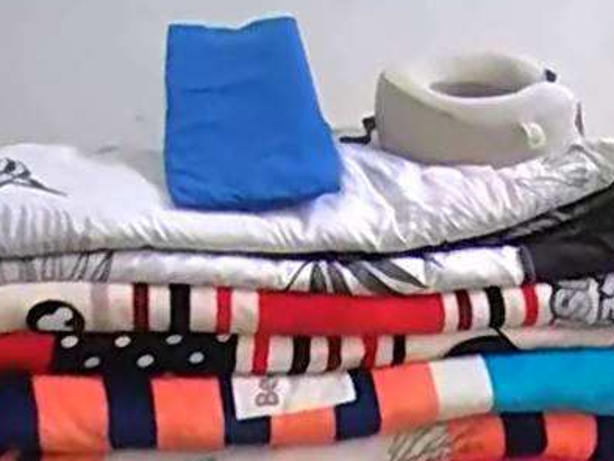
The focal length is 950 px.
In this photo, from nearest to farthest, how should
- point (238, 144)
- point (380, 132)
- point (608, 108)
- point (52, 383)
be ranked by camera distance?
point (52, 383) → point (238, 144) → point (380, 132) → point (608, 108)

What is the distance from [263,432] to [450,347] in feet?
0.773

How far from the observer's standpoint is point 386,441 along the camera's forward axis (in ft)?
3.571

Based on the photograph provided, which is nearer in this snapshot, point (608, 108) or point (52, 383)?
point (52, 383)

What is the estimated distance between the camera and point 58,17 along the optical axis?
62.79 inches

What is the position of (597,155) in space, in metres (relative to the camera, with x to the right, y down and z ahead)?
(0.333, -0.086, 1.094)

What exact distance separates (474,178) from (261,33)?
1.264 ft

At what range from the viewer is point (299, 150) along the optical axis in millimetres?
1140

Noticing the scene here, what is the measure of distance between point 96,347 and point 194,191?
203 millimetres

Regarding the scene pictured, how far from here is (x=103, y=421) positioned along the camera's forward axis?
3.384 feet

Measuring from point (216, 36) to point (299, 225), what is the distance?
1.242 ft

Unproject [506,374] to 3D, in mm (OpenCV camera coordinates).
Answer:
(232, 167, 1105)

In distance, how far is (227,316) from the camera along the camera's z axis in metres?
1.047

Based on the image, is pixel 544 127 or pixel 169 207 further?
pixel 544 127

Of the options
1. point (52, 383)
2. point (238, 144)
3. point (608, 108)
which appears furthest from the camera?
point (608, 108)

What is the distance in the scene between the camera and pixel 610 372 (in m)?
1.120

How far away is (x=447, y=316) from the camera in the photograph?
108.7 cm

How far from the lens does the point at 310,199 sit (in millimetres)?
1079

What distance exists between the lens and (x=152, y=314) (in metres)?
1.027

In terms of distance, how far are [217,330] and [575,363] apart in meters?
0.422

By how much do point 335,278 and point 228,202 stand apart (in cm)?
14.7

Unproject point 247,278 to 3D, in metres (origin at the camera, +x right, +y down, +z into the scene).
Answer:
(-0.066, 0.054, 1.046)

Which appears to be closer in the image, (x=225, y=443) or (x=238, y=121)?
(x=225, y=443)
